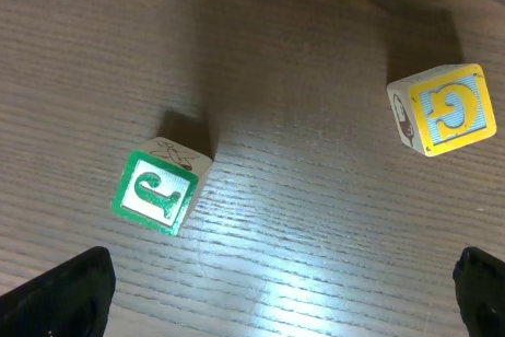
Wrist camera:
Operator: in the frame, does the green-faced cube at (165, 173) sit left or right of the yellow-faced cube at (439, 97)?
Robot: left
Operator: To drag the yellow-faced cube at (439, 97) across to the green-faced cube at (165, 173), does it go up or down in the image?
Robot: down
